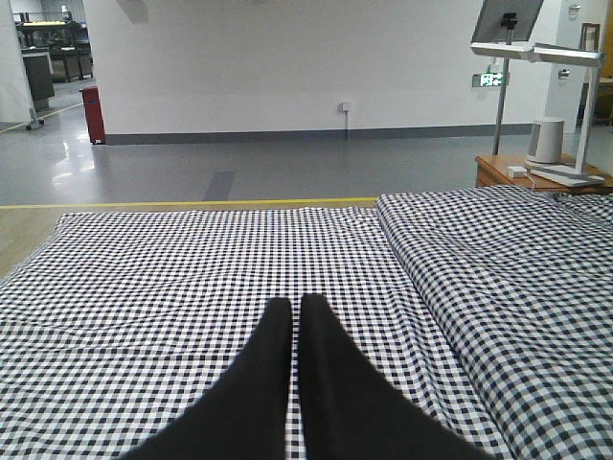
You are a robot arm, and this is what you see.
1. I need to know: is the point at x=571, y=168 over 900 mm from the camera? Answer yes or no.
yes
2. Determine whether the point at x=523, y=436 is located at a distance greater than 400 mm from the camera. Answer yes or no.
yes
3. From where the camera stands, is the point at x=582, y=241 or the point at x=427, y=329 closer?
the point at x=427, y=329
